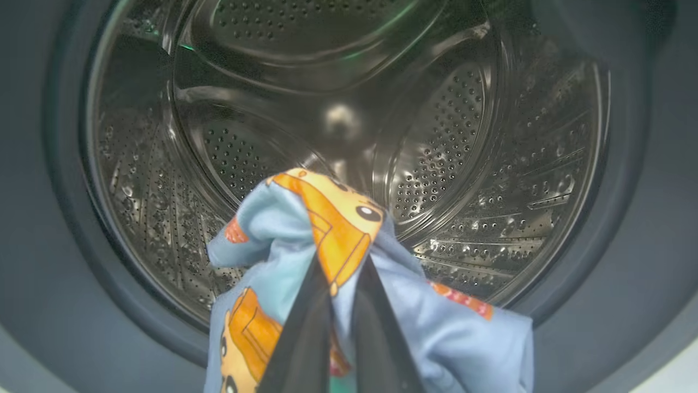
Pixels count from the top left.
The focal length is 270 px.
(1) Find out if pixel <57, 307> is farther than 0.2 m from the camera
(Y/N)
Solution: N
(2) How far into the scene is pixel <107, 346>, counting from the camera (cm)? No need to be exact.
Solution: Roughly 14 cm
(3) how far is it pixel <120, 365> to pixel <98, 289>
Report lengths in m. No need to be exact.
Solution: Roughly 0.05 m
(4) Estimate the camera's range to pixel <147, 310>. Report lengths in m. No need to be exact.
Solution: Roughly 0.18 m
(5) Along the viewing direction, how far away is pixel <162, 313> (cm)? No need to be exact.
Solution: Roughly 19 cm
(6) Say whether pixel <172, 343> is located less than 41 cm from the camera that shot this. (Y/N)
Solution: Y
